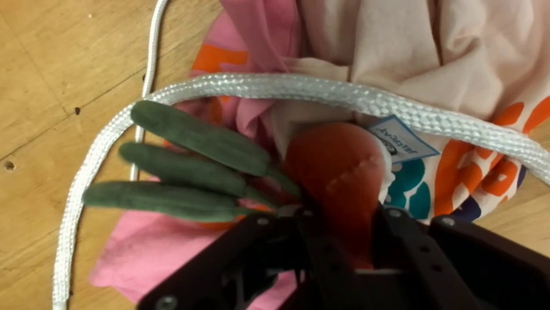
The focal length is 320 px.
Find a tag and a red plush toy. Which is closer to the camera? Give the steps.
Tag: pixel (399, 142), depth: about 16.4 cm
Red plush toy: pixel (337, 157), depth: about 13.6 cm
Depths: 13.6 < 16.4
Closer to the camera: red plush toy
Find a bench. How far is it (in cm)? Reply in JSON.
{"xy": [43, 85], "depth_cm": 26.6}
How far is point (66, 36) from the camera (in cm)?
25.4
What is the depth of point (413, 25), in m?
0.154
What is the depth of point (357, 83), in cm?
15.5
